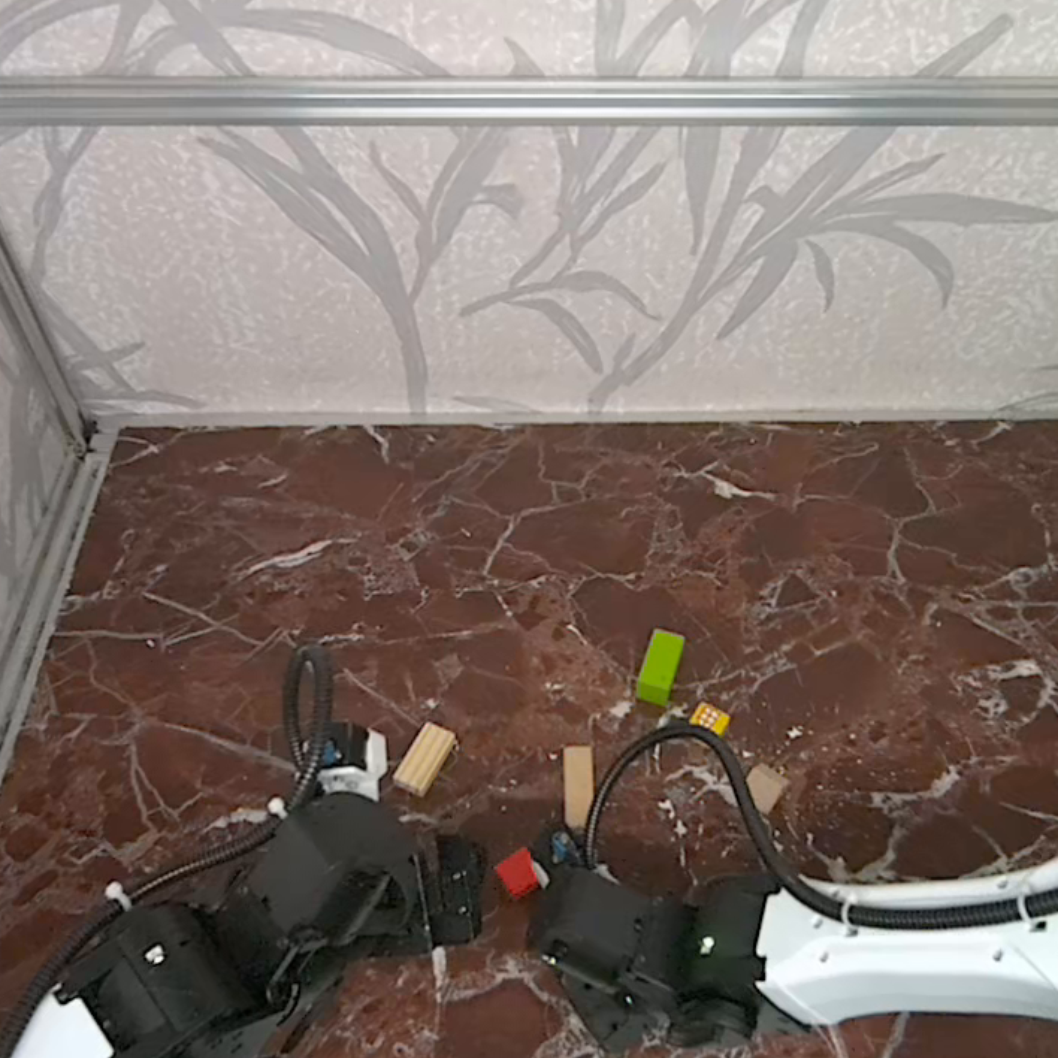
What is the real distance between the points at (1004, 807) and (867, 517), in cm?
33.7
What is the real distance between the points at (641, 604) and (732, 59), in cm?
50.8
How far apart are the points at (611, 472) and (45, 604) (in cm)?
60.0
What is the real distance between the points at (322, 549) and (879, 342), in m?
0.65
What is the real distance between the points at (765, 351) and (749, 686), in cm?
40.0
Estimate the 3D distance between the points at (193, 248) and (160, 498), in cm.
26.7
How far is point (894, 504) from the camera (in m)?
1.17
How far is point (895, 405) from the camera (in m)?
1.28
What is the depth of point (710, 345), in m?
1.21
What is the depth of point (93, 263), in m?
1.12
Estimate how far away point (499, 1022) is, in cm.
83.3
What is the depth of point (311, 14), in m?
0.93
